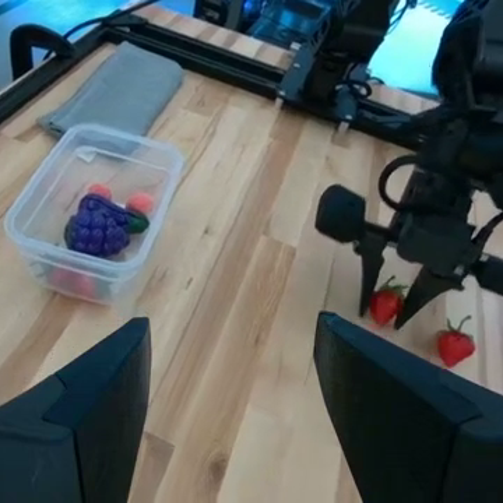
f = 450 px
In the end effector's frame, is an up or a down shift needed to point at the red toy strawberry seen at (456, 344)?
down
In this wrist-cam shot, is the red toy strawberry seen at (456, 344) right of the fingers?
yep
